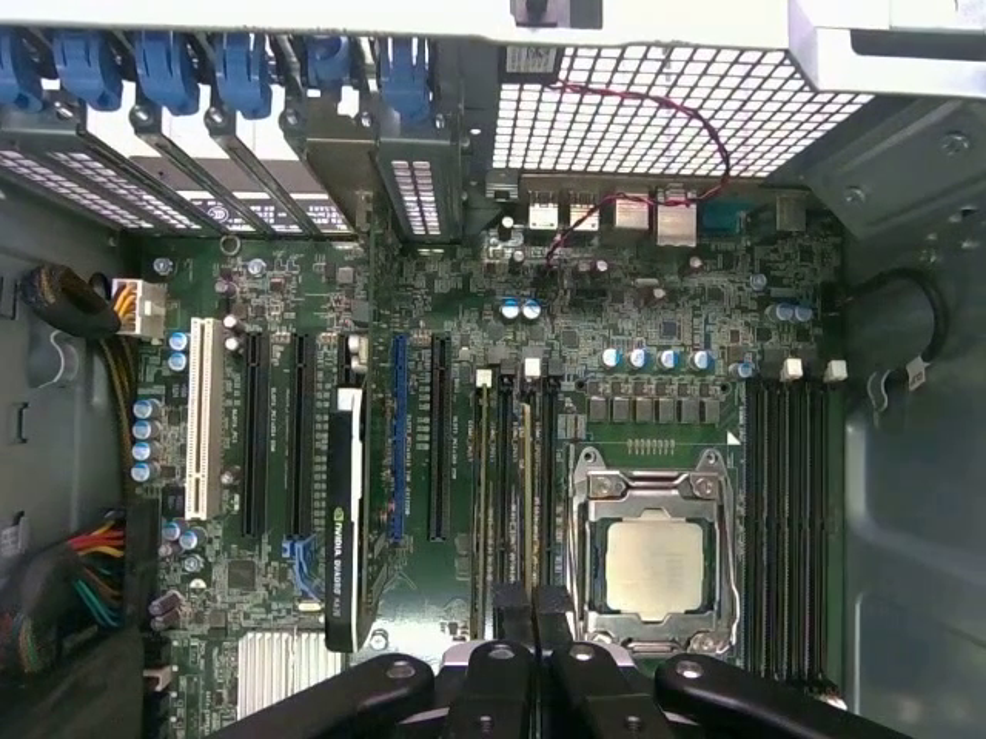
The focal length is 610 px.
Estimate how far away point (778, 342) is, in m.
0.282
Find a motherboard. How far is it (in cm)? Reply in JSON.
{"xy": [453, 422], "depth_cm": 27.4}
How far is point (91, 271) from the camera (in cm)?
24.6
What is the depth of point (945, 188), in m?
0.187
